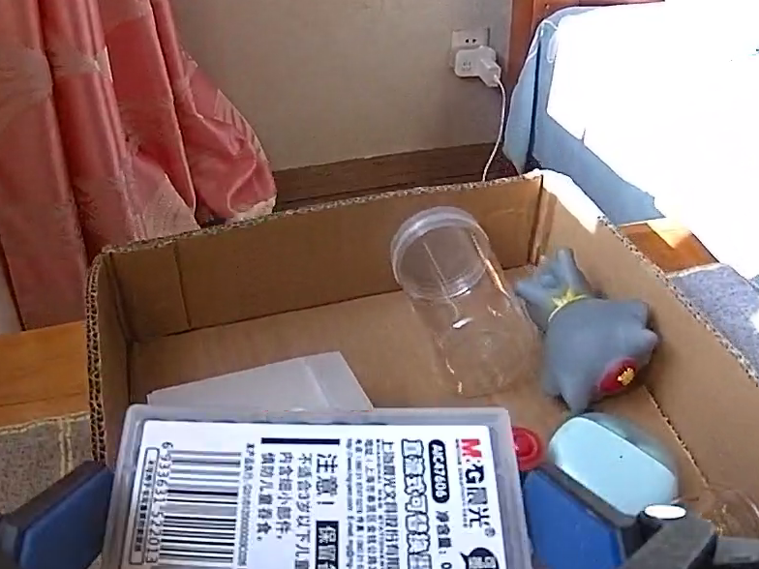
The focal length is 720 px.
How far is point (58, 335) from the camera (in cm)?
40.3
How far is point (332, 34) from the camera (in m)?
1.337
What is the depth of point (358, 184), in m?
1.524
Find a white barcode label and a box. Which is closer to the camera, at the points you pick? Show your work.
White barcode label: at (273, 523), depth ≈ 13.2 cm
Box: at (300, 283), depth ≈ 38.1 cm
Depths: 13.2 < 38.1
Closer: white barcode label
